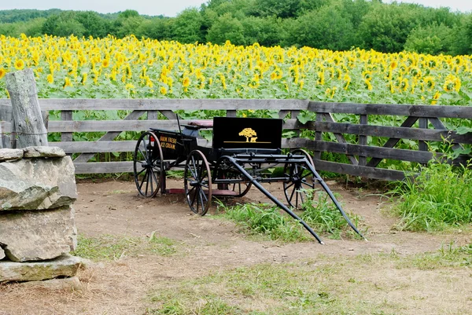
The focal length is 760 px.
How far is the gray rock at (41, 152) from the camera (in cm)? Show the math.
Endpoints: (23, 152), (64, 152)
Real span: about 27.7 cm
Apparent span = 64 - 23 = 41 px
Depth = focal length * real span / apparent span = 760 * 27.7 / 41 = 513.5 cm
